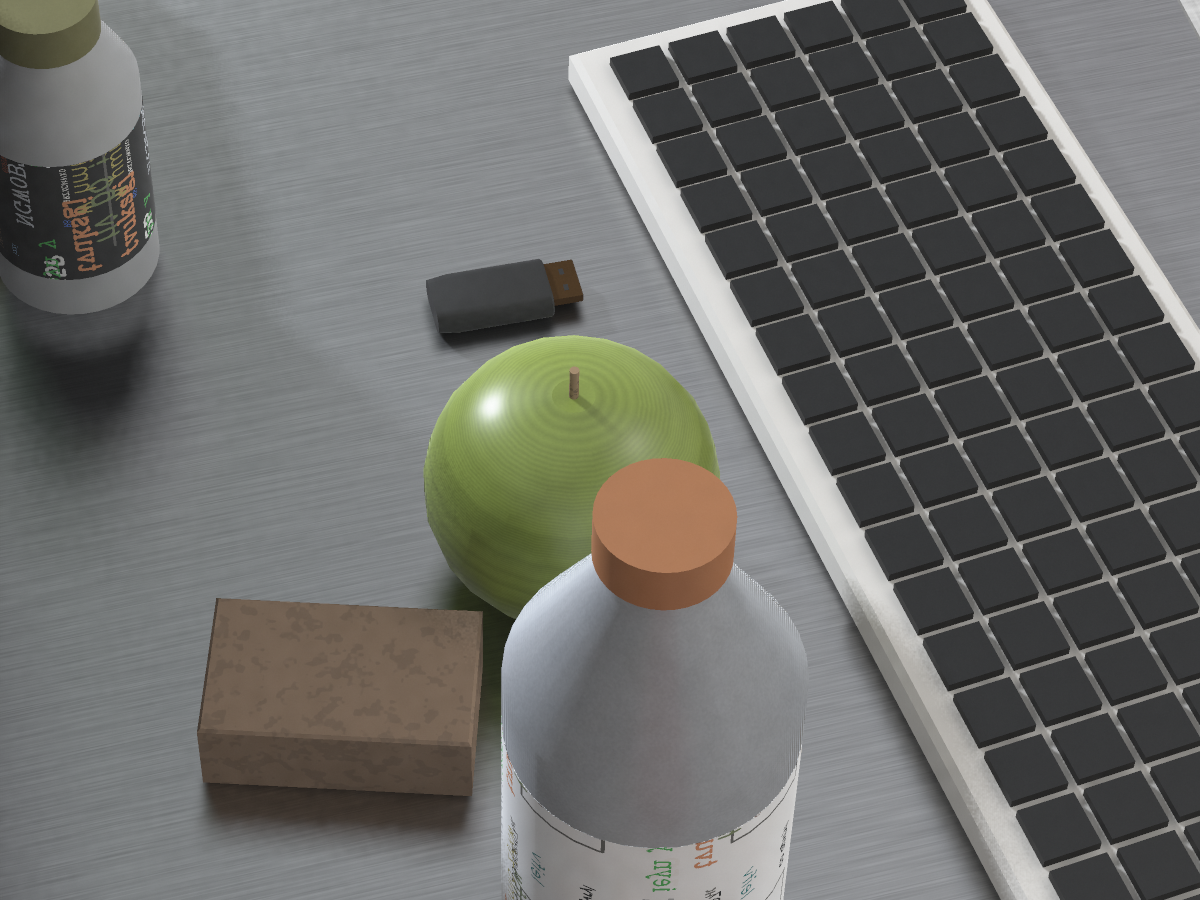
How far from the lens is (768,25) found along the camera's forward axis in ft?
3.42

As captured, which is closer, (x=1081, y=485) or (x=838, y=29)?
(x=1081, y=485)

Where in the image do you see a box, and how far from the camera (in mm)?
(341,697), 875 mm

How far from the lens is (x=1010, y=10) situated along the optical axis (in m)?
1.07

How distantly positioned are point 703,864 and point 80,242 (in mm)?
306

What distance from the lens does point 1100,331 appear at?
96.8 centimetres

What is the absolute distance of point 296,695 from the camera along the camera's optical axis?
0.88m

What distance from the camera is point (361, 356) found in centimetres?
97.8

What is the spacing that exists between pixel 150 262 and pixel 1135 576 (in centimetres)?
29.7

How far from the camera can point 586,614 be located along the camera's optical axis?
0.73m

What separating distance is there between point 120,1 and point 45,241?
0.13 meters

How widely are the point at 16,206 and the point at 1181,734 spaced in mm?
350

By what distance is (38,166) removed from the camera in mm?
938

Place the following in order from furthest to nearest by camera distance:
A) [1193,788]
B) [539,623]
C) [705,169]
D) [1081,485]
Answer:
[705,169], [1081,485], [1193,788], [539,623]

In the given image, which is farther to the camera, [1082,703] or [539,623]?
[1082,703]

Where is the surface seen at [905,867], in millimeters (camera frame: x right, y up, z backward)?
(78, -107, -876)

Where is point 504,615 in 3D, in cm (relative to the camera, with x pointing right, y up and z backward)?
(-2.6, -4.5, -92.2)

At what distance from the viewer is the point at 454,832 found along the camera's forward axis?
87.9 centimetres
